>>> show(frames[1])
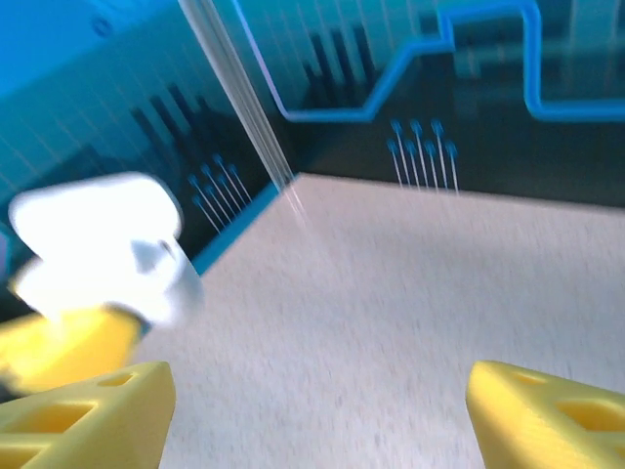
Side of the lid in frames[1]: left.
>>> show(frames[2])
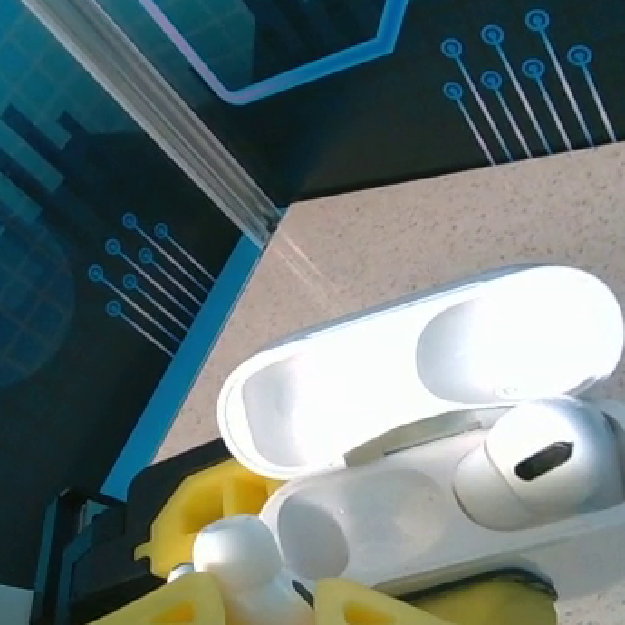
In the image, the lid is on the right.
